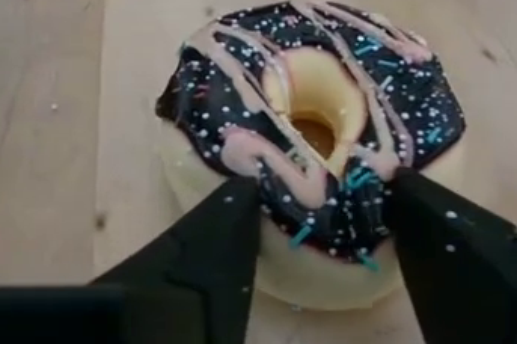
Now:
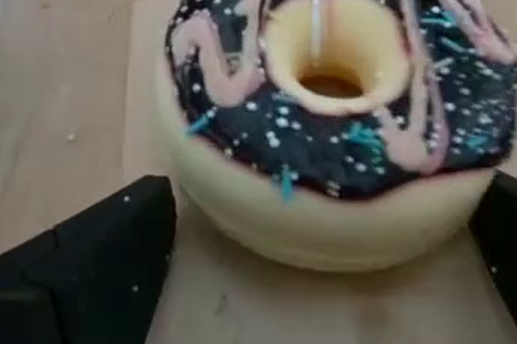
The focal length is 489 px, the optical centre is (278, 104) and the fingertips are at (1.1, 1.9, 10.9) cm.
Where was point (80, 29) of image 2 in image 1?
[58, 19]
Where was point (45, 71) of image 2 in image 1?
[28, 55]
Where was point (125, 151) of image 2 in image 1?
[100, 125]
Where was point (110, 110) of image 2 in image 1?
[86, 90]
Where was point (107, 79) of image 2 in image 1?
[83, 63]
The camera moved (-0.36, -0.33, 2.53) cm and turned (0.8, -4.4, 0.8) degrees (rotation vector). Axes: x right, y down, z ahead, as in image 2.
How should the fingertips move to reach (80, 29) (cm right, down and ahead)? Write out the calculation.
In image 1: (58, 19)
Lens distortion: small
Corrected for the turn = (58, 19) rotated by (-0.8, 4.4, -0.8) degrees = (101, 31)
Disparity in x = 101 - 80 = 21 px
Pixels from centre = 101 - 278 = -177 px
Depth = (focal length × move right - pixels from centre × move ahead) / disparity = (489 × (-0.36) - (-177) × 2.53) / 21 = (-176.04 - (-447.81)) / 21 = 271.77 / 21 = 12.9 cm
Right of the camera = (x - centre x) × depth / focal length = (80 - 278) × 12.9 / 489 = -5.2 cm
Down from the camera = (y - centre y) × depth / focal length = (29 - 104) × 12.9 / 489 = -2.0 cm
Offset = (right, down, depth) - fingertips = (-5.2, -2.0, 12.9) - (1.1, 1.9, 10.9) = (-6.3, -3.9, 2.0) cm
Would closing now pinch that exact spot? no
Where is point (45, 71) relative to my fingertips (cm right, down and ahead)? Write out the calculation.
In image 1: (28, 55)
Lens distortion: small
Corrected for the turn = (28, 55) rotated by (-0.8, 4.4, -0.8) degrees = (73, 67)
Disparity in x = 73 - 45 = 28 px
Pixels from centre = 73 - 278 = -205 px
Depth = (focal length × move right - pixels from centre × move ahead) / disparity = (489 × (-0.36) - (-205) × 2.53) / 28 = (-176.04 - (-518.65)) / 28 = 342.61 / 28 = 12.2 cm
Right of the camera = (x - centre x) × depth / focal length = (45 - 278) × 12.2 / 489 = -5.8 cm
Down from the camera = (y - centre y) × depth / focal length = (71 - 104) × 12.2 / 489 = -0.8 cm
Offset = (right, down, depth) - fingertips = (-5.8, -0.8, 12.2) - (1.1, 1.9, 10.9) = (-6.9, -2.7, 1.3) cm
Would closing now pinch that exact spot? no
